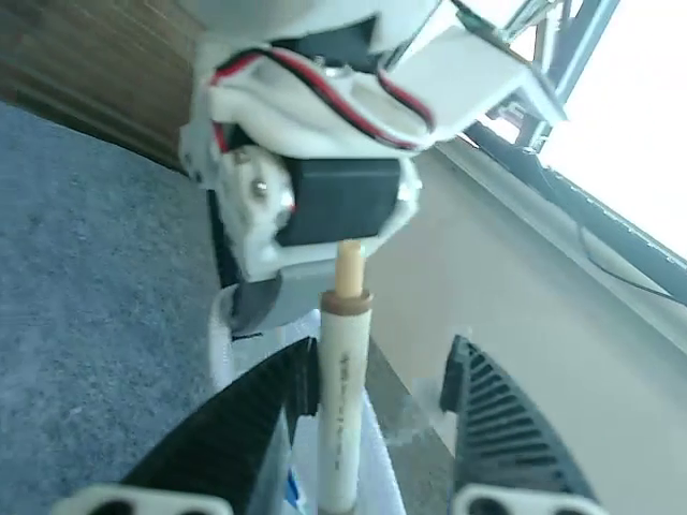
| range to the point at (22, 393) (inches) | 11 |
| the point at (656, 63) camera range (inches) | 31 |
| sensor-to-point at (327, 164) distance (inches) | 5 |
